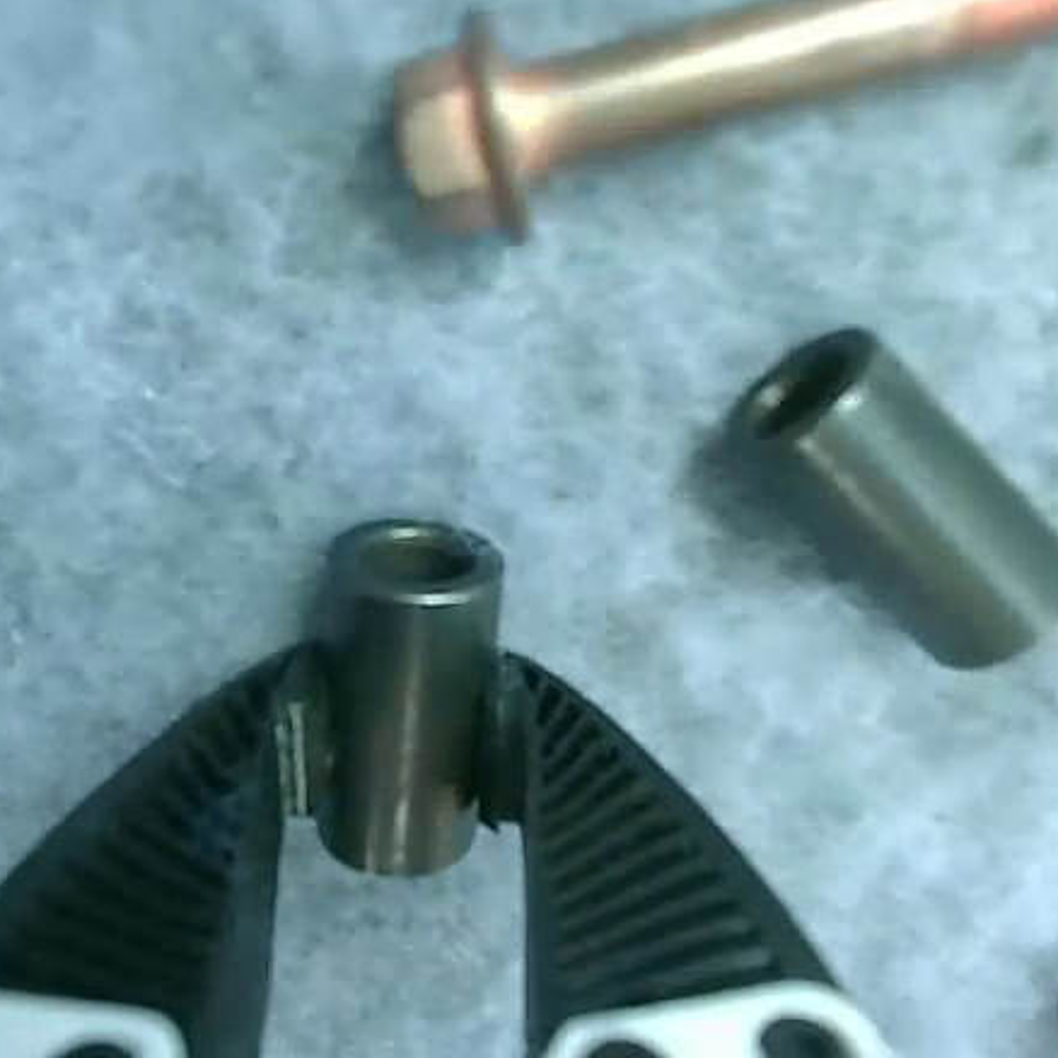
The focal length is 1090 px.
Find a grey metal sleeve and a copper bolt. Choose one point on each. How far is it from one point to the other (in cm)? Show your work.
Grey metal sleeve: at (863, 460), depth: about 9.8 cm
Copper bolt: at (484, 126), depth: about 8.8 cm
Difference across the image: about 4.3 cm
Depth difference = 9.8 - 8.8 = 1.0 cm
Straight-line distance = sqrt(difference across the image^2 + depth difference^2) = sqrt(4.3^2 + 1.0^2) = 4.4 cm
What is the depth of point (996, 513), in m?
0.101
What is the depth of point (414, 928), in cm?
13.6
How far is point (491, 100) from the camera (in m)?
0.087
